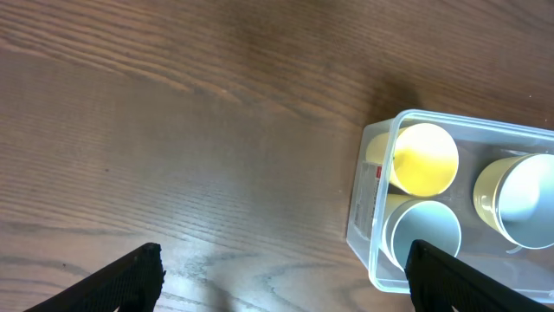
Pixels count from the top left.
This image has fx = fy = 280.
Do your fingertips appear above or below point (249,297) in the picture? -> Above
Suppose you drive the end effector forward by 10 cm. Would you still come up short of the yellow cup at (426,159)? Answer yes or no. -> Yes
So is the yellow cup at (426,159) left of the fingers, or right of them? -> Right
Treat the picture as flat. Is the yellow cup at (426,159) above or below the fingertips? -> Above
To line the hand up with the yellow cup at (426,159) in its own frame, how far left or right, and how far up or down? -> Right by 16.7 cm, down by 7.0 cm
